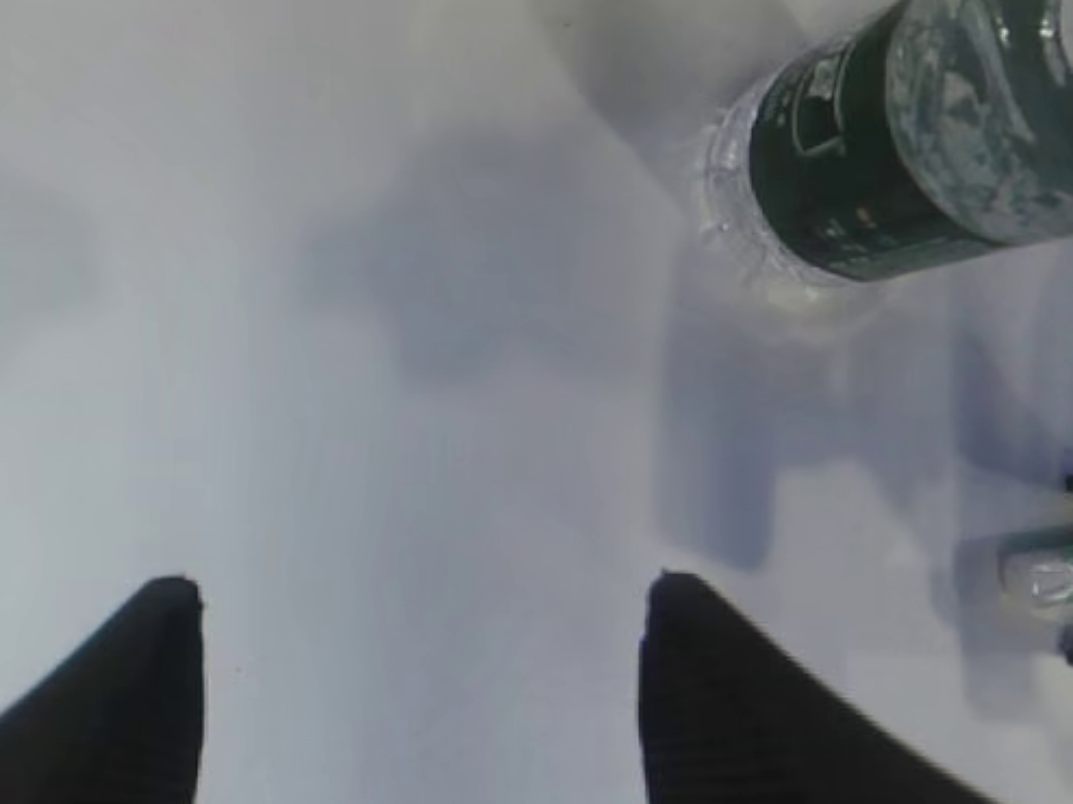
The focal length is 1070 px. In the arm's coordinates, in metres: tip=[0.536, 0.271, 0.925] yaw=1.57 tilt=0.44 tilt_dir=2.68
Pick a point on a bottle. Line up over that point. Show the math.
Bottle: pixel (928, 140)
Spot straight below the gripper: (298, 518)
Offset right in the picture: about 0.103 m
Offset up in the picture: about 0.076 m
Picture right, in the arm's axes = (cos(yaw), sin(yaw)) = (cos(1.57), sin(1.57)) = (0.001, 1.000)
Picture up, in the arm's axes = (-sin(yaw), cos(yaw)) = (-1.000, 0.001)
Move = offset right * picture right + offset up * picture up = 0.103 * (0.001, 1.000) + 0.076 * (-1.000, 0.001) = (-0.076, 0.103) m
Target = tip + move = (0.536, 0.271) + (-0.076, 0.103) = (0.460, 0.374) m
Length of the move = sqrt((-0.076)^2 + 0.103^2) = 0.128 m
Lined up to begin with (within 0.02 m)? 0.128 >= 0.02, so no
